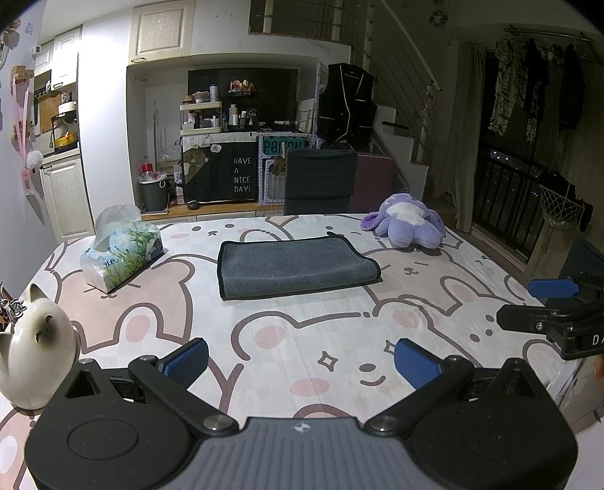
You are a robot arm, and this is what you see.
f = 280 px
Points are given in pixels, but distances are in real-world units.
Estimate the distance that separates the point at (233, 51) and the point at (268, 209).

1.33 m.

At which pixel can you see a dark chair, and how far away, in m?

(319, 181), 1.38 m

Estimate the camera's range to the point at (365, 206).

2.19 m.

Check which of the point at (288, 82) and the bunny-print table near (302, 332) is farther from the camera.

The point at (288, 82).

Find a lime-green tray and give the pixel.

Not in view.

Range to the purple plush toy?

0.65 m.

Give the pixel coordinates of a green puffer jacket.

Green puffer jacket not visible.

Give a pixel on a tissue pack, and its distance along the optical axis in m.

(121, 256), 0.46 m

